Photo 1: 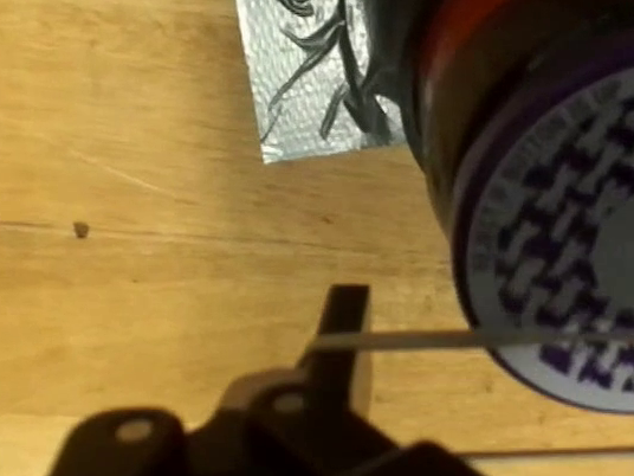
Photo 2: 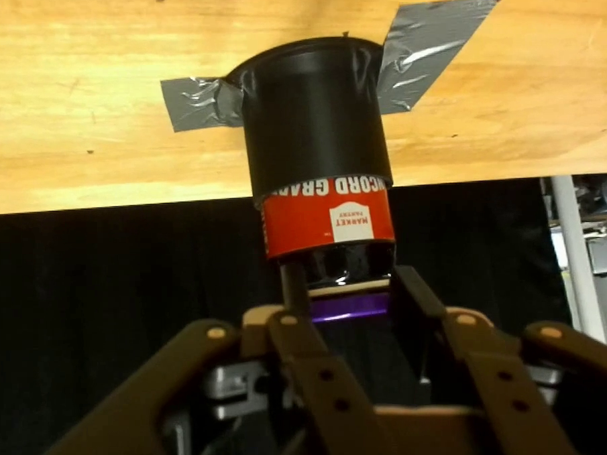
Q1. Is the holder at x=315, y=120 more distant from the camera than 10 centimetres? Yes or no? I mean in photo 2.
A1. Yes

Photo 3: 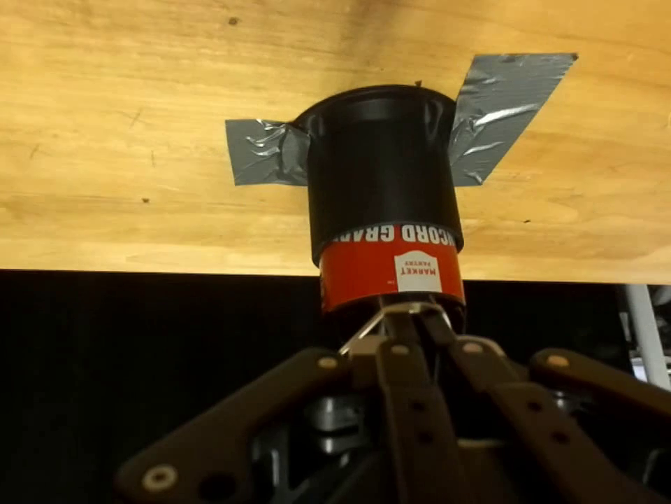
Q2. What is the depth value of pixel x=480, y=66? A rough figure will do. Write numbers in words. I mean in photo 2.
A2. Thirty-two centimetres

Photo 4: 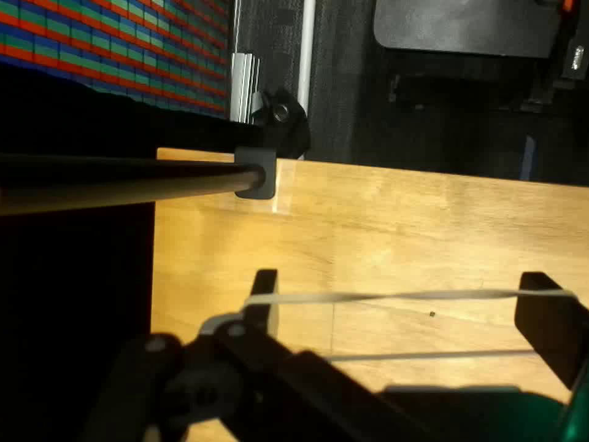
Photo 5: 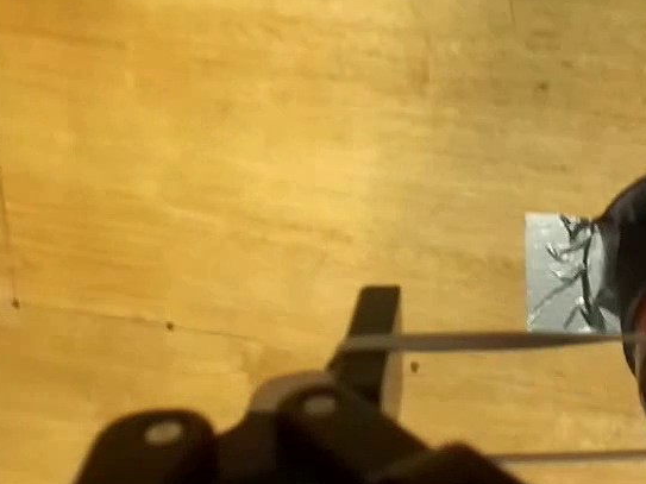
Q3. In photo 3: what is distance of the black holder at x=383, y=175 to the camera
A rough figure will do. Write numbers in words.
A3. Twenty-five centimetres

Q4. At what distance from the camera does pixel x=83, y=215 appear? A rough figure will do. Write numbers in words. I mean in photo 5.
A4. Forty-nine centimetres

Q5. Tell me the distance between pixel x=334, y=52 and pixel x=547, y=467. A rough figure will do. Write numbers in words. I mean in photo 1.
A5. Eighteen centimetres

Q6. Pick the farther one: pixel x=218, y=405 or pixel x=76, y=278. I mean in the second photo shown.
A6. Pixel x=76, y=278

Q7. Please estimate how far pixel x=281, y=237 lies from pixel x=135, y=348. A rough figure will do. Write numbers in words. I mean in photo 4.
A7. Thirty-nine centimetres

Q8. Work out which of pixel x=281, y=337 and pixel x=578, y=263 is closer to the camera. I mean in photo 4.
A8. Pixel x=578, y=263

